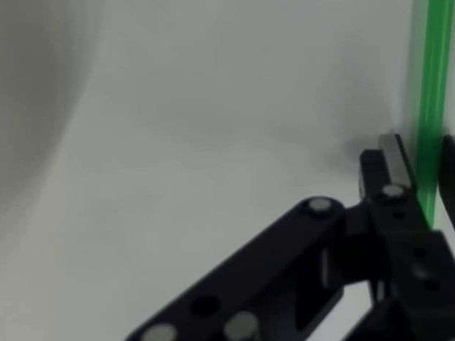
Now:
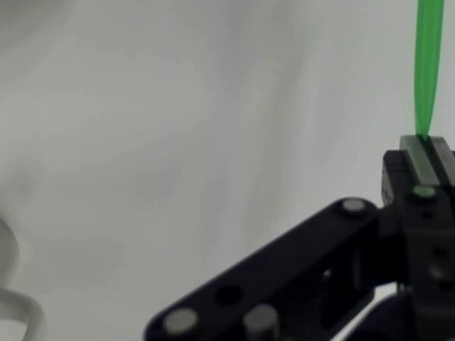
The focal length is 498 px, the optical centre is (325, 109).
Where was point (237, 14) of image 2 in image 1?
[222, 216]
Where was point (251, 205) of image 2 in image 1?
out of view
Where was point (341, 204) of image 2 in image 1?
on the gripper
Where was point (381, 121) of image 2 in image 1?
hidden
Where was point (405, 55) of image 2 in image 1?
hidden
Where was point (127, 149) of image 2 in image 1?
out of view
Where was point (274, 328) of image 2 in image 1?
on the gripper
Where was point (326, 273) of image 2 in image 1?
on the gripper
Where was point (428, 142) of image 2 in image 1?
on the gripper
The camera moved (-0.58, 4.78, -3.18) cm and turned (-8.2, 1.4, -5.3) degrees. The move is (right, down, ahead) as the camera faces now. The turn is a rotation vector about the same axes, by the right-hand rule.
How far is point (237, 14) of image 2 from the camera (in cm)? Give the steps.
Match in image 1: (222, 216)
Lens distortion: small
Corrected for the turn = (222, 216) rotated by (8.2, -1.4, 5.3) degrees = (205, 133)
Disparity in y = 133 − 14 = 119 px
Pixels from centre = 133 − 109 = 24 px
Depth = (focal length × move down − pixels from centre × move ahead) / disparity = (498 × 4.78 − 24 × (-3.18)) / 119 = (2380.44 − (-76.32)) / 119 = 2456.76 / 119 = 20.6 cm
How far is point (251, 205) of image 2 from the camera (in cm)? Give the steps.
Match in image 1: out of view, so can't triangulate
Depth by eye ≈ 24.3 cm
